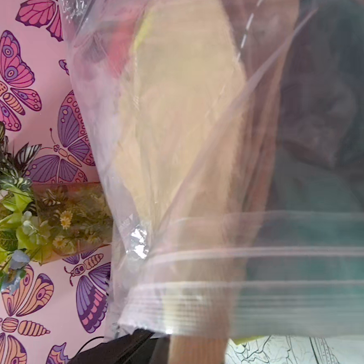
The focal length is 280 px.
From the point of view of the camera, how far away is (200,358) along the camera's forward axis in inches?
2.77

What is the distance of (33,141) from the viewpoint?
2.238 ft

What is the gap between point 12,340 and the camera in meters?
0.65

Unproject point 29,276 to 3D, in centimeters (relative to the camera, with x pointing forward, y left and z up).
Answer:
(66.8, 36.8, -21.4)

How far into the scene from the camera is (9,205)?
0.58 metres

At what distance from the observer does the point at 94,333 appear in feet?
2.46

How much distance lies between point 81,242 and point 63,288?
19.8 cm

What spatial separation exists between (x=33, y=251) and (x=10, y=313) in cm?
21.5

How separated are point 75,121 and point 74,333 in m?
0.52

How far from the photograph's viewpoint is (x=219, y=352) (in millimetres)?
74

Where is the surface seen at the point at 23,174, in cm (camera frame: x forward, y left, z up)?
(52.4, 29.6, 1.2)

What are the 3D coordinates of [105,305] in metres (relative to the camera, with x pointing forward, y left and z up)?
(0.769, 0.214, -0.323)

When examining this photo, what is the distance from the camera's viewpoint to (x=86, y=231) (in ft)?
1.95

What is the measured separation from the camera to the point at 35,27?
69.4cm

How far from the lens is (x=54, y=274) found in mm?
699

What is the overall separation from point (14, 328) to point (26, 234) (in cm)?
26.6
